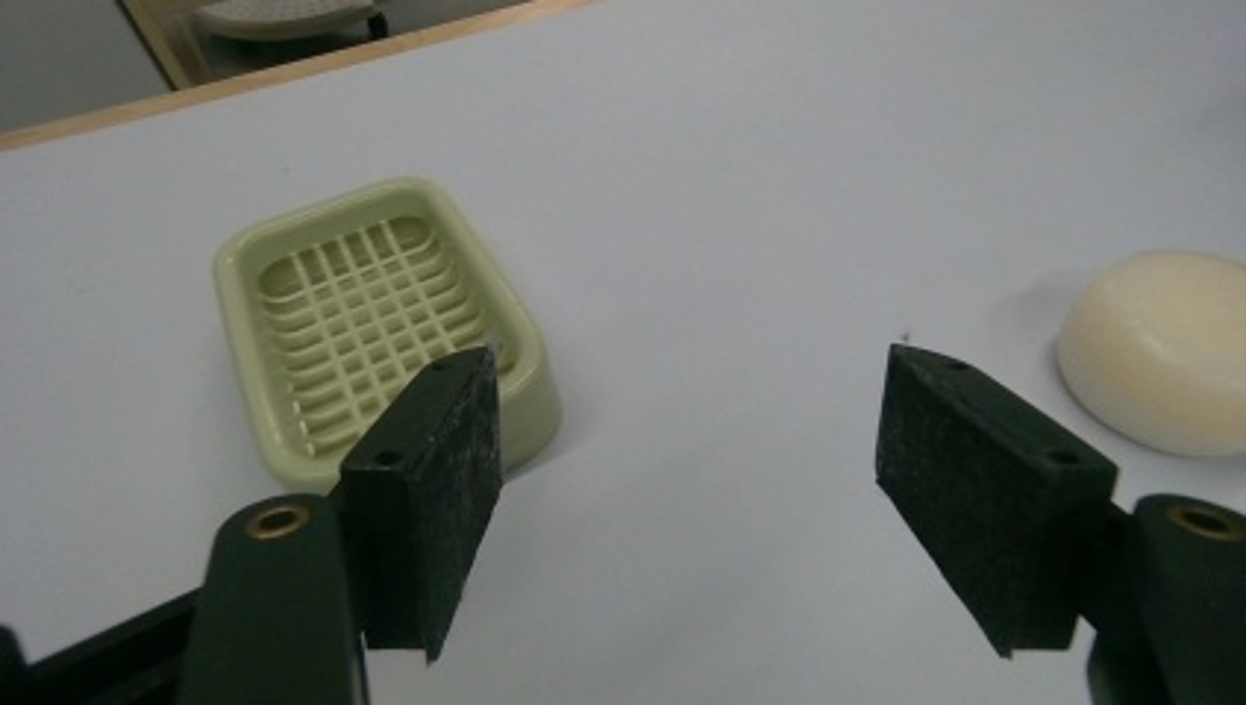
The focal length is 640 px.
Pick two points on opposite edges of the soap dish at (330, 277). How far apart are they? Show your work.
Actual span ≈ 8.3 cm
Edges: (241, 382), (522, 306)
Span in the image = √((522 - 241)² + (382 - 306)²) = 291 px
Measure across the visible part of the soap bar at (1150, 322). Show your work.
Actual span ≈ 6.3 cm
Edges: (1150, 254), (1150, 445)
Span in the image = 445 - 254 = 191 px
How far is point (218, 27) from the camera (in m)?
1.389
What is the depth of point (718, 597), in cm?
17.5
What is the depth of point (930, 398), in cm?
8.8
